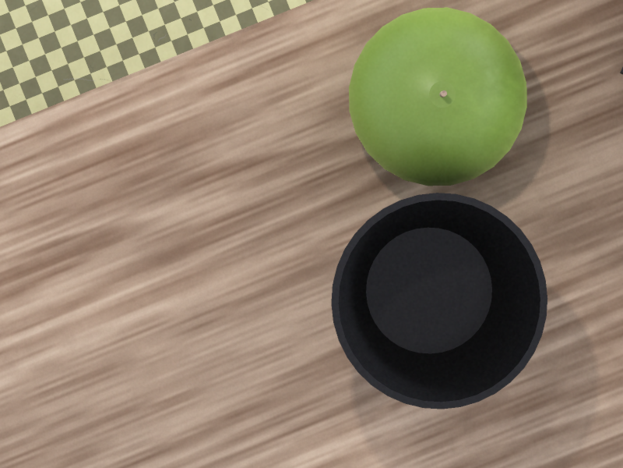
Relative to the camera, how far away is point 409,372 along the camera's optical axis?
93.7cm

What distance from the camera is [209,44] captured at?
0.976 m

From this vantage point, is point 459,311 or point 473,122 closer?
point 473,122

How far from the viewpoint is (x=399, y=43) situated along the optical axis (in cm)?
91.4

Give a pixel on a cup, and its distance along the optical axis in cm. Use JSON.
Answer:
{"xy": [439, 300], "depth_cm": 97.4}

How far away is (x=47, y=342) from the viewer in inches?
38.53

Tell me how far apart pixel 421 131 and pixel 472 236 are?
72 millimetres

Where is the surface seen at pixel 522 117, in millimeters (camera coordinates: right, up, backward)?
(91, 50, -932)

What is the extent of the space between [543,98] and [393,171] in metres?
0.088

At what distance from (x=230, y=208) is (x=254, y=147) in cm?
2.9

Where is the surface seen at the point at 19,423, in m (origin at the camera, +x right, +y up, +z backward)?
(-0.132, -0.086, -0.980)

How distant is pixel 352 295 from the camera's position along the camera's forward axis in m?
0.934

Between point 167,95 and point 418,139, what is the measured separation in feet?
0.426

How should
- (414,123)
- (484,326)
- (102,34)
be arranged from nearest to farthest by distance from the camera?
(414,123)
(484,326)
(102,34)

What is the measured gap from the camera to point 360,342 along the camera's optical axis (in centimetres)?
92.2

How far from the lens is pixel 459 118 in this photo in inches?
35.67

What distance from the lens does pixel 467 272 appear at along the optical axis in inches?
38.34

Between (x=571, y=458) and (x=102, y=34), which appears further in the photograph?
(x=102, y=34)
